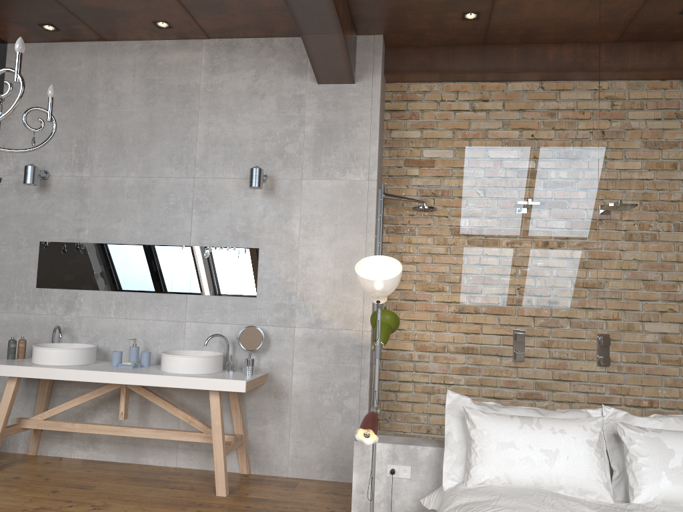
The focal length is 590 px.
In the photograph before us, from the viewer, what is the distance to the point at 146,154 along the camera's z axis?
4738 millimetres

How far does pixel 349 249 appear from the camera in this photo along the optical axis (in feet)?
14.6

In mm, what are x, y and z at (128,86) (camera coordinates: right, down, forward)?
(-1732, -1380, 4808)

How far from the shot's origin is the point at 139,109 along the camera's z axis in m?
4.78

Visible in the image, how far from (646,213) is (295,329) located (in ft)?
8.18

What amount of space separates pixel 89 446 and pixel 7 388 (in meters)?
0.78

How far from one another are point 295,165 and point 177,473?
2459mm

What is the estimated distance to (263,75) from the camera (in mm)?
4646

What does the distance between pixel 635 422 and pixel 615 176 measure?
4.74 feet

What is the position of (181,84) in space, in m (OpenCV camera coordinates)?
(-1.29, -1.38, 4.74)

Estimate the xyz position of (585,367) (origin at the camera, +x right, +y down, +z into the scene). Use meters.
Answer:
(1.46, 0.66, 3.54)

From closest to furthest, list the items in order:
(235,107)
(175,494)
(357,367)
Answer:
(175,494) < (357,367) < (235,107)

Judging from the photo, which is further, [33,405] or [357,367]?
[33,405]

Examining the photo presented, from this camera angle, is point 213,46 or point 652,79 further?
point 213,46

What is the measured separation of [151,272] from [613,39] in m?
3.63

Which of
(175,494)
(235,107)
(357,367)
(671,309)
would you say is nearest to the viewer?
(671,309)

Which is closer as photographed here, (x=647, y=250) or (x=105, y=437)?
(x=647, y=250)

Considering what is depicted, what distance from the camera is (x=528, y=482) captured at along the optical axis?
9.61 ft

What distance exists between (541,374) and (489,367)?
31 cm

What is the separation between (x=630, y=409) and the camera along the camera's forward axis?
11.4ft

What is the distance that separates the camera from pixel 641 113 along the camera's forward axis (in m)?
3.61

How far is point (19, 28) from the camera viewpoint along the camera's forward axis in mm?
4700

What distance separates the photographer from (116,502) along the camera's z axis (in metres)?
3.70
